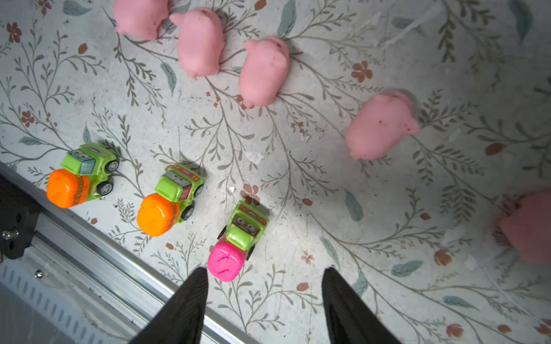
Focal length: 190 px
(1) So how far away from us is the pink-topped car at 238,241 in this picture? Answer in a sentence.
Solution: The pink-topped car at 238,241 has a depth from the camera of 14.1 centimeters.
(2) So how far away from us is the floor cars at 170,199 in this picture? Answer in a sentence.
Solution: The floor cars at 170,199 has a depth from the camera of 14.7 centimeters.
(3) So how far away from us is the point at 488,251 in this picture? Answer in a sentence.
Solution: The point at 488,251 has a depth from the camera of 13.9 centimeters.
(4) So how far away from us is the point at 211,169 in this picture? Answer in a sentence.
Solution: The point at 211,169 has a depth from the camera of 17.1 centimeters.
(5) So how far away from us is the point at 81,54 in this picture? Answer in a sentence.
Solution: The point at 81,54 has a depth from the camera of 18.0 centimeters.
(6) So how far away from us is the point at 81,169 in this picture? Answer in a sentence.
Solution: The point at 81,169 has a depth from the camera of 16.1 centimeters.
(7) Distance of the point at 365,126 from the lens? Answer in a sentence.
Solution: The point at 365,126 lies at roughly 12.4 centimeters from the camera.
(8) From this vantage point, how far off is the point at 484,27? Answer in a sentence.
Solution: From where the picture was taken, the point at 484,27 is about 12.5 centimeters away.
